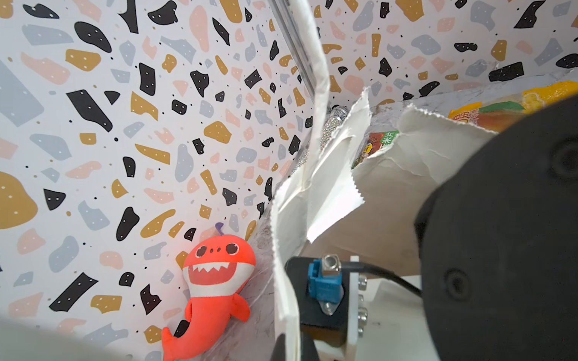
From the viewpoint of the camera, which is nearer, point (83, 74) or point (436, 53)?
point (83, 74)

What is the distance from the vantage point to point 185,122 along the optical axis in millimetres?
492

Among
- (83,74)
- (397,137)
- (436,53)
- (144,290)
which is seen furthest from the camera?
(436,53)

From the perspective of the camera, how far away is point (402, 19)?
0.577 metres

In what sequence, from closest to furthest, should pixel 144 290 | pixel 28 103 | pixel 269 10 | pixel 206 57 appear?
pixel 28 103 → pixel 144 290 → pixel 206 57 → pixel 269 10

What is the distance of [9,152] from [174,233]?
0.745ft

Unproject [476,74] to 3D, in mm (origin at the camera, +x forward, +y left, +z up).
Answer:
(573, -421, 219)

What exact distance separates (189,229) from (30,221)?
21.3cm

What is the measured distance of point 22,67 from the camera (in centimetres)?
34.0

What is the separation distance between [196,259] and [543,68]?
757 millimetres

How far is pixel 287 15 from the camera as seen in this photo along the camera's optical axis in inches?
26.38

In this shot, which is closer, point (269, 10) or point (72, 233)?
point (72, 233)

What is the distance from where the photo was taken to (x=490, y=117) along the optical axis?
359mm

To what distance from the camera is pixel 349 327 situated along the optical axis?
109 millimetres

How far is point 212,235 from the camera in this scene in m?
0.523

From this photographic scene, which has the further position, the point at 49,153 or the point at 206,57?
the point at 206,57

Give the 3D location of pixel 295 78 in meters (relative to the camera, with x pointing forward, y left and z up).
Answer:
(0.732, -0.019, 0.258)

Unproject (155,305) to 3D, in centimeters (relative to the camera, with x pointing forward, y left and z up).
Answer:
(43.4, 23.3, -20.6)

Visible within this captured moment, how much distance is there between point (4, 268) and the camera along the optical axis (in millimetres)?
309

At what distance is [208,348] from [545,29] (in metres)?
0.806

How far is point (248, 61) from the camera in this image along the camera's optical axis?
609mm

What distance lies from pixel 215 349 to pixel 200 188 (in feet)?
0.899

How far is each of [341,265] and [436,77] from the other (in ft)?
2.112
